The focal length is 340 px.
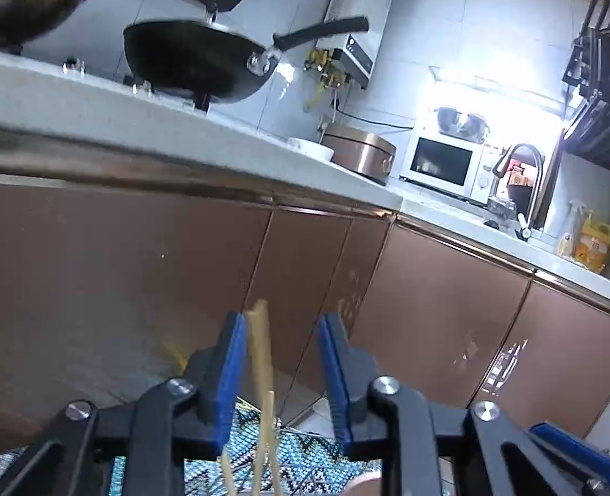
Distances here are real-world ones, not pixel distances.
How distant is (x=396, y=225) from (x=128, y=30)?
2.759ft

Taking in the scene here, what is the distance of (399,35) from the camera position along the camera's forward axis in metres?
1.43

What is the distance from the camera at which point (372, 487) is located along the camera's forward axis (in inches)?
7.33

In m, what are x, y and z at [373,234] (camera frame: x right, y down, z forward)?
(0.177, -0.035, 0.868)

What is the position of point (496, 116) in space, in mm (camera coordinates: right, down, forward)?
(876, -576, 1271)

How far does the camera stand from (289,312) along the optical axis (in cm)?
62.3

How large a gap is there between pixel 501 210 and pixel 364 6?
3.369ft

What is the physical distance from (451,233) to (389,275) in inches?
8.62

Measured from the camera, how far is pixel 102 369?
0.29 meters

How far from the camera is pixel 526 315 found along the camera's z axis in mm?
779

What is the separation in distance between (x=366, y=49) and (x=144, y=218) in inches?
54.87

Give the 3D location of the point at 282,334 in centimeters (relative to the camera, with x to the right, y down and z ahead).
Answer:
(-4.2, 16.5, 62.9)

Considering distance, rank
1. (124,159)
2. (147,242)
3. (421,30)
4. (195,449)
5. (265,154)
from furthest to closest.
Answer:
(421,30), (265,154), (147,242), (124,159), (195,449)

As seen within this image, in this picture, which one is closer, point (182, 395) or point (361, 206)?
point (182, 395)

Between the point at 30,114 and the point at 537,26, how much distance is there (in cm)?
189.2

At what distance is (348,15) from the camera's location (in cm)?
113.1

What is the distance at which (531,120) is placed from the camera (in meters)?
1.19

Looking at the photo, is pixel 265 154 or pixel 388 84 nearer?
pixel 265 154

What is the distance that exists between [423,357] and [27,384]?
959mm

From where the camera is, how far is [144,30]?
43.9 centimetres

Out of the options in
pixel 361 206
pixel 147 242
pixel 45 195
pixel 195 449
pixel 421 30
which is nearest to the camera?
pixel 195 449

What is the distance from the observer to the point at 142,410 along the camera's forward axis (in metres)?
0.07

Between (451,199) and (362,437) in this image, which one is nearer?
(362,437)
